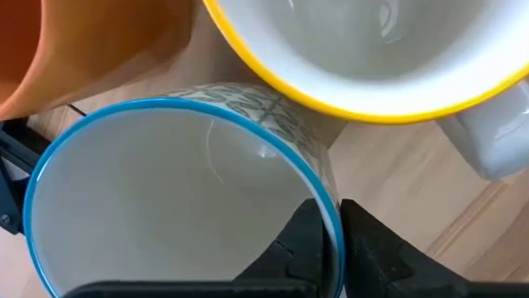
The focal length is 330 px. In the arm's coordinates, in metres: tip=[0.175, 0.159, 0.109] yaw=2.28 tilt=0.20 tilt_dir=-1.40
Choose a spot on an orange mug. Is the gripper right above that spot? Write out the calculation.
Orange mug: at (76, 28)
Spot straight below the gripper: (350, 143)
Gap right in the picture ≈ -0.073 m
Gap up in the picture ≈ 0.059 m
Picture right, in the arm's axes = (cos(yaw), sin(yaw)) = (cos(2.28), sin(2.28)) = (-0.651, 0.759)
Picture up, in the arm's axes = (-sin(yaw), cos(yaw)) = (-0.759, -0.651)
Move = gap right × picture right + gap up × picture up = -0.073 × (-0.651, 0.759) + 0.059 × (-0.759, -0.651) = (0.003, -0.094) m
Goal = tip + move = (0.175, 0.159) + (0.003, -0.094) = (0.178, 0.065) m
Length of the move = √(0.003² + (-0.094)²) = 0.094 m
Lined up (within 0.02 m)? 0.094 ≥ 0.02, so no
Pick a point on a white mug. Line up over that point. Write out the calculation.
White mug: at (377, 57)
Spot straight below the gripper: (350, 143)
Gap right in the picture ≈ 0.014 m
Gap up in the picture ≈ 0.054 m
Picture right, in the arm's axes = (cos(yaw), sin(yaw)) = (cos(2.28), sin(2.28)) = (-0.651, 0.759)
Picture up, in the arm's axes = (-sin(yaw), cos(yaw)) = (-0.759, -0.651)
Move = gap right × picture right + gap up × picture up = 0.014 × (-0.651, 0.759) + 0.054 × (-0.759, -0.651) = (-0.050, -0.025) m
Goal = tip + move = (0.175, 0.159) + (-0.050, -0.025) = (0.125, 0.134) m
Length of the move = √((-0.050)² + (-0.025)²) = 0.056 m
Lined up to begin with (within 0.02 m)? 0.056 ≥ 0.02, so no
